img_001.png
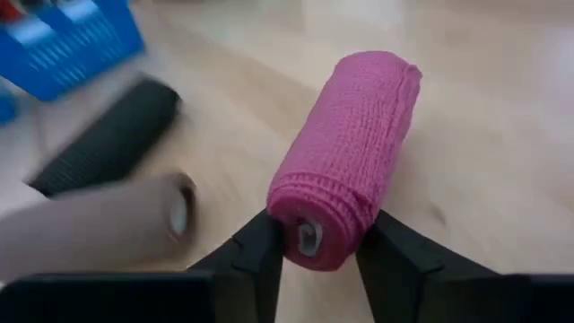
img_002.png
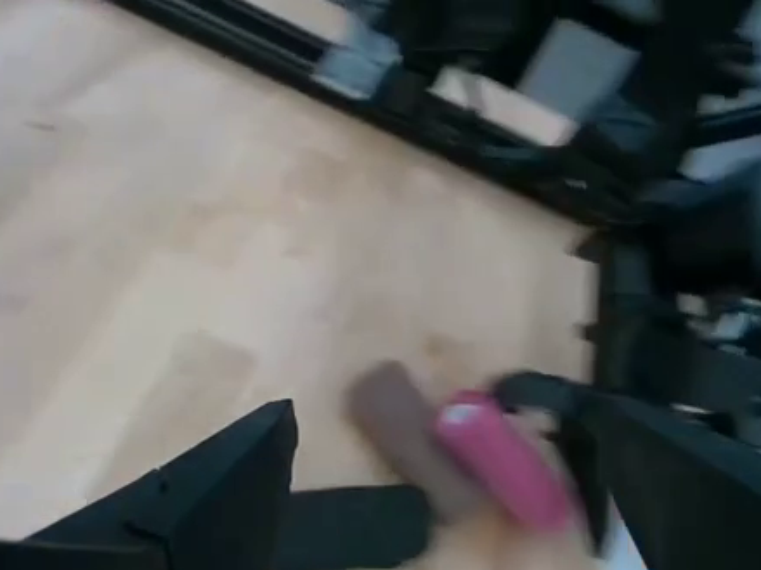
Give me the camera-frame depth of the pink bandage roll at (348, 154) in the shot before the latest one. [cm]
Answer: 8.9
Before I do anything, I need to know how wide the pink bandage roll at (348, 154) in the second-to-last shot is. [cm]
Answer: 3.4
